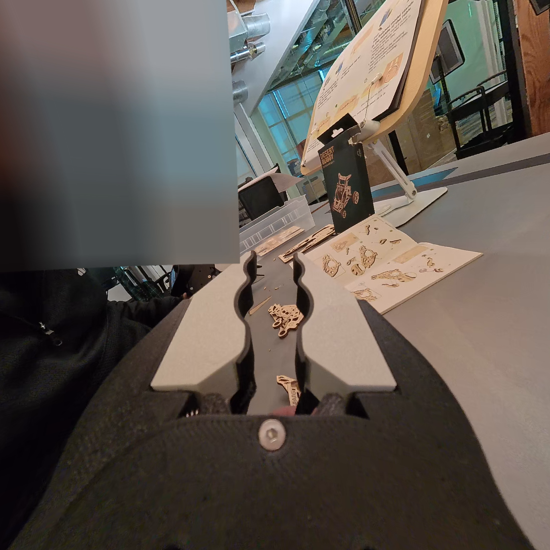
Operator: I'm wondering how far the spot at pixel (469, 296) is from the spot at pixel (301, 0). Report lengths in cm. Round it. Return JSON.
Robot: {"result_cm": 431}
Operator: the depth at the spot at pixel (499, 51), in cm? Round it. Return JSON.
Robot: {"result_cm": 293}
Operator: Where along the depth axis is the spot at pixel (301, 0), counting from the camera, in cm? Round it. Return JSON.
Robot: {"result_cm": 285}
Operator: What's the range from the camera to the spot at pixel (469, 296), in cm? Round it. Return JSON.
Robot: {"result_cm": 20}
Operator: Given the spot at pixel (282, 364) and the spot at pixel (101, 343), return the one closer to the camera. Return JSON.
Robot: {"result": "spot at pixel (282, 364)"}
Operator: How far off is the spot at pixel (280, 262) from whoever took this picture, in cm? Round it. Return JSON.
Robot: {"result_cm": 59}
